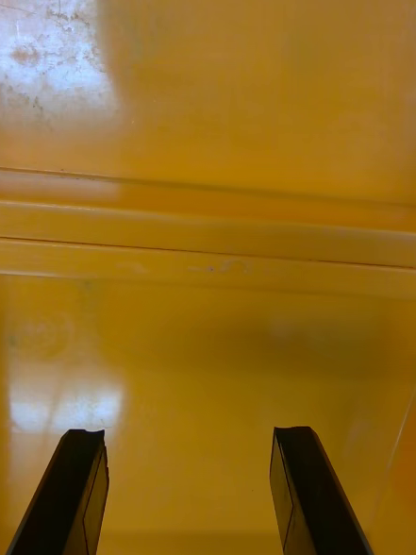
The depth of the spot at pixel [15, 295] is twenty-one centimetres.
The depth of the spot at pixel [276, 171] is twenty centimetres.
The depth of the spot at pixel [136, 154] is nineteen centimetres.
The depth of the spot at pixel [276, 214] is seventeen centimetres.
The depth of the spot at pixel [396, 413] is twenty-seven centimetres.
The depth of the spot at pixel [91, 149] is nineteen centimetres.
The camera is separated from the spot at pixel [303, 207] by nineteen centimetres.
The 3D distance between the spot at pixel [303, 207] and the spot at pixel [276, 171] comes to three centimetres.
